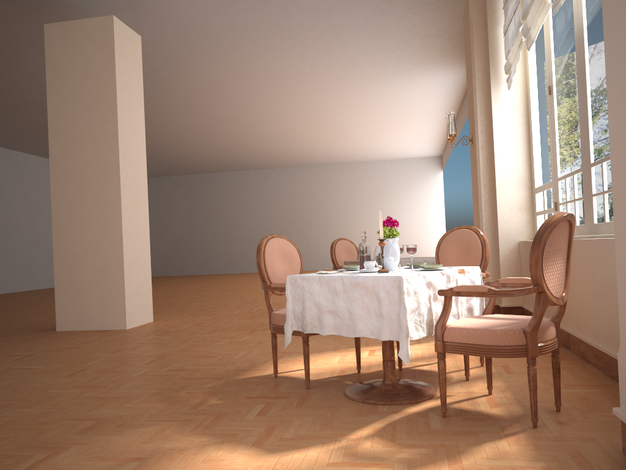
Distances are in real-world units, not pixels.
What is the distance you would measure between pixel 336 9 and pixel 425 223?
44.3 feet

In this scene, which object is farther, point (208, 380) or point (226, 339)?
point (226, 339)

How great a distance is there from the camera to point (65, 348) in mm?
5058

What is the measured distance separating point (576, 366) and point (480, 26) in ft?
12.7

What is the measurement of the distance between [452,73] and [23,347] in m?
8.50

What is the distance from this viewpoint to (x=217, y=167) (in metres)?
20.1

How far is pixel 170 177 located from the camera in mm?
21721

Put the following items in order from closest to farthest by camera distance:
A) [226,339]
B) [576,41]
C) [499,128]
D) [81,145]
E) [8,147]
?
[576,41] < [226,339] < [499,128] < [81,145] < [8,147]

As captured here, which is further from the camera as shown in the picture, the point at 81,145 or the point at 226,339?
the point at 81,145

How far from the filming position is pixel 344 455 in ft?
7.01

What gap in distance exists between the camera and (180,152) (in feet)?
55.0

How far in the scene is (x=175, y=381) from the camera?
3.53 m

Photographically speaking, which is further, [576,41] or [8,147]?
[8,147]

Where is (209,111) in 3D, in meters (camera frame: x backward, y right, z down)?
(-12.16, -2.32, -2.91)

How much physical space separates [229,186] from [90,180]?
1508 centimetres

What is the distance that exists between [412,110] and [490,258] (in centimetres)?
793

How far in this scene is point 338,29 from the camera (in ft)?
26.0

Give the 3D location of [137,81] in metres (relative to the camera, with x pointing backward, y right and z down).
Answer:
(-6.73, -2.18, -1.98)

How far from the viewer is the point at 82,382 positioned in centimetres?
364

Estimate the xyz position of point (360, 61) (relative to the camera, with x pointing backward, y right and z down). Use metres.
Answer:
(-9.33, 0.83, -3.10)

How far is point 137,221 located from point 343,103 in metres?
6.71

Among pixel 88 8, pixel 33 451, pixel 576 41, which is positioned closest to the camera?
pixel 33 451

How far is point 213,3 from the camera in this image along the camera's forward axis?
6.91m
